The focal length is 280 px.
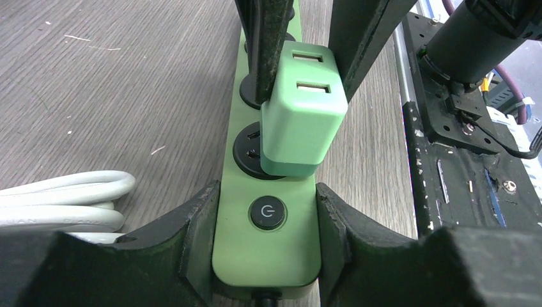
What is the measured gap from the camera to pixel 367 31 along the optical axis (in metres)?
0.09

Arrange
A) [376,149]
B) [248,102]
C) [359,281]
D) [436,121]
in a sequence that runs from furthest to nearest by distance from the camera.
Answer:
[436,121] → [376,149] → [248,102] → [359,281]

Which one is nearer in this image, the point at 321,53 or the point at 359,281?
the point at 359,281

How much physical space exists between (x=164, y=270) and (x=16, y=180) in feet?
0.41

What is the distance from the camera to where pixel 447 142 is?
0.764ft

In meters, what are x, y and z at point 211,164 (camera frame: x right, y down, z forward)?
(-0.037, 0.005, 0.172)

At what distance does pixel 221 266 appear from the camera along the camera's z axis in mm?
111

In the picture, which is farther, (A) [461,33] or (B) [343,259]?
(A) [461,33]

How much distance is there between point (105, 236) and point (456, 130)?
266mm

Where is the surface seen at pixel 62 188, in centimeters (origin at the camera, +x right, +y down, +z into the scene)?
(-9.9, 1.6, 13.0)

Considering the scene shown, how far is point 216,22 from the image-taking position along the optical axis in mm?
250

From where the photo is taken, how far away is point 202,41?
0.23 metres

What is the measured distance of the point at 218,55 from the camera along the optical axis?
227 millimetres

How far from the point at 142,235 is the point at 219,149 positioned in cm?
10.7

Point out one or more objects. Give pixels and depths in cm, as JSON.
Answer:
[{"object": "light-green USB plug", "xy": [300, 121], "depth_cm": 9.8}]

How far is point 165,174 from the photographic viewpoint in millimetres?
161

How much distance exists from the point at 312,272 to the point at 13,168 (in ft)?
0.52

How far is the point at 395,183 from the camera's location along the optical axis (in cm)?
20.0
